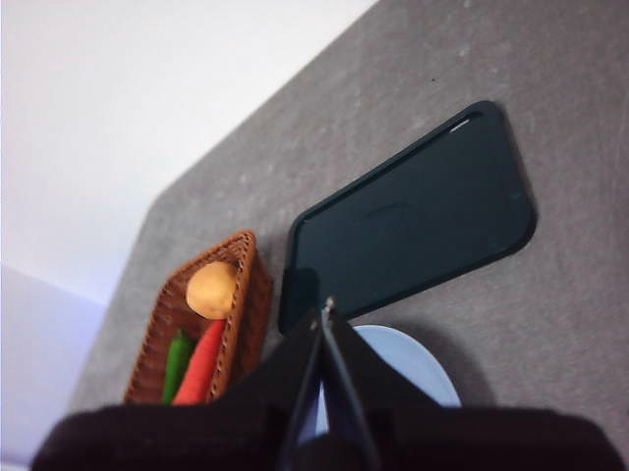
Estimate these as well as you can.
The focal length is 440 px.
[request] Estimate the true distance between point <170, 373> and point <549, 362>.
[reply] 38.8 cm.
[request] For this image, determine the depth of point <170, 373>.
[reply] 49.3 cm.
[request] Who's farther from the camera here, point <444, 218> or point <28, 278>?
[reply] Point <28, 278>.
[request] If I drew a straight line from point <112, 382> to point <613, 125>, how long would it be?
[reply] 76.1 cm.
